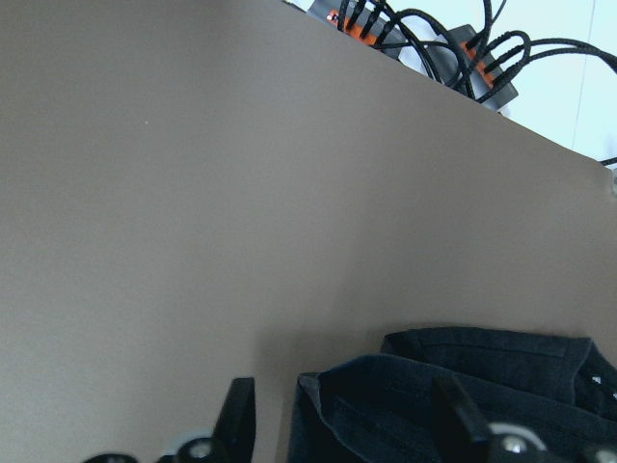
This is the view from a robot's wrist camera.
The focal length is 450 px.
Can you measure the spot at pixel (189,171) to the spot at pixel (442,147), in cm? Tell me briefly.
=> Roughly 19.6 cm.
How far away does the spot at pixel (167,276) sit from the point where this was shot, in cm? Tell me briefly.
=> Depth: 27.0 cm.
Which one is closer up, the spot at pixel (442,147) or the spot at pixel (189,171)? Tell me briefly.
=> That's the spot at pixel (189,171).
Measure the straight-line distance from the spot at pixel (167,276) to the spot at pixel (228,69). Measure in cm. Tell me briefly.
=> My estimate is 15.1 cm.
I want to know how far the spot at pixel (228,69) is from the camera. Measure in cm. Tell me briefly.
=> Its depth is about 31.6 cm.
